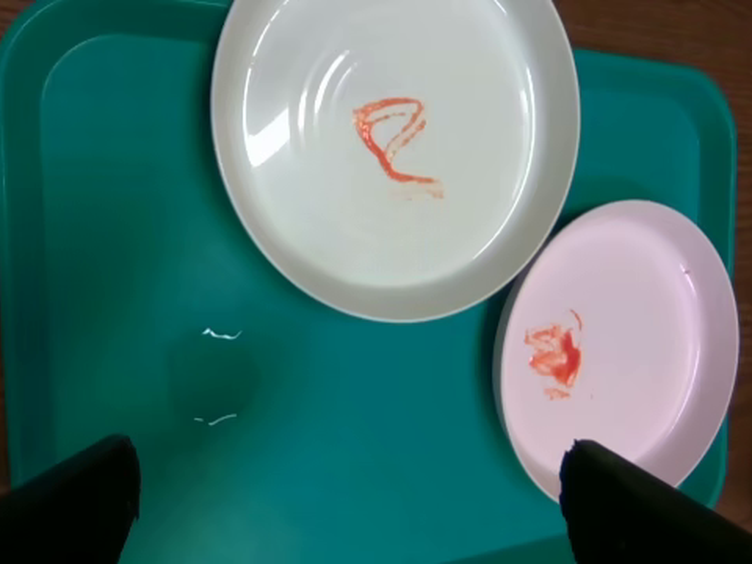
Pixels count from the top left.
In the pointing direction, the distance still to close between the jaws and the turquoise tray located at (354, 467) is 12.5 centimeters.
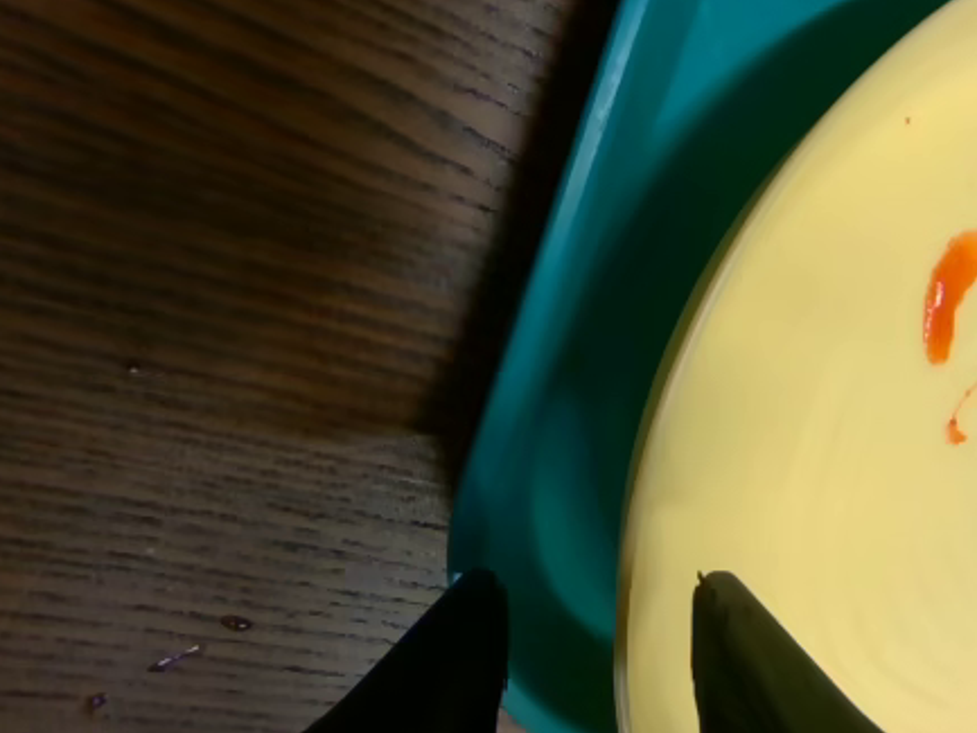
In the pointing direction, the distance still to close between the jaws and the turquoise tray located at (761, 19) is 4.7 centimeters.
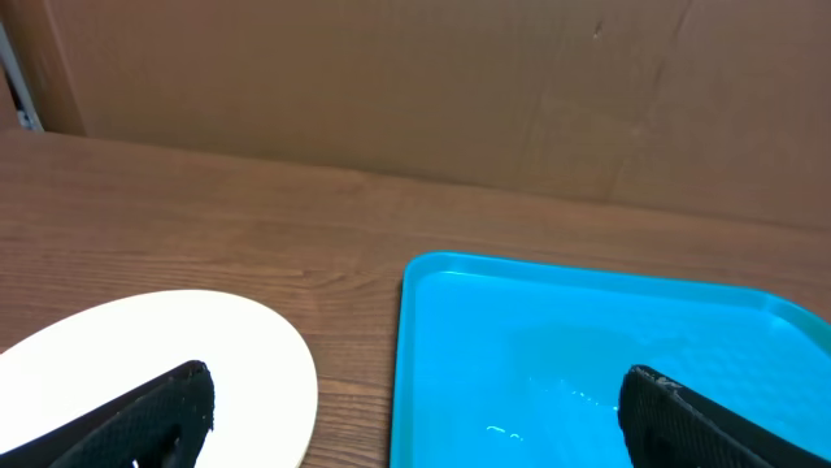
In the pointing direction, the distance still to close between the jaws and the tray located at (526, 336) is 21.1 centimeters.
